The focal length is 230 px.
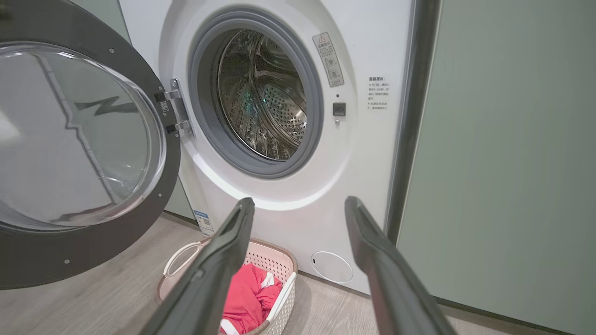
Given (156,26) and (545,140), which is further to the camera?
(156,26)

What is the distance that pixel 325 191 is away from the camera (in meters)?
0.490

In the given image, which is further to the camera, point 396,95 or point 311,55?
point 311,55

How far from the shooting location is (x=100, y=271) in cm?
77.8

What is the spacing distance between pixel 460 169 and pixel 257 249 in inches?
19.78

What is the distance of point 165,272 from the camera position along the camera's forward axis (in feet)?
1.774

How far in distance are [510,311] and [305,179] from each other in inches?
20.14

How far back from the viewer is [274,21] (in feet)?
1.255

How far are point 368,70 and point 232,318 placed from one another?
0.541 meters

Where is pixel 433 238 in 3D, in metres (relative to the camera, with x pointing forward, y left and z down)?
(0.448, -0.267, 0.104)

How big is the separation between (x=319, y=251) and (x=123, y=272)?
0.692 meters

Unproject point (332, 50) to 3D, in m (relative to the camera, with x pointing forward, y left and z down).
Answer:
(0.367, -0.055, -0.221)

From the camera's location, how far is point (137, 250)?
86.3cm

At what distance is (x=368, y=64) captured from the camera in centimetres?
33.8

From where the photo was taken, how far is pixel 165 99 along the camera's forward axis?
0.539 metres

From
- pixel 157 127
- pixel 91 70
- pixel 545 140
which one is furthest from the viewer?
pixel 157 127

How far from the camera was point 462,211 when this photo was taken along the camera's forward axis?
39.7 centimetres

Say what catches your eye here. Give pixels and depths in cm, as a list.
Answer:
- basket (281, 260): 59.7 cm
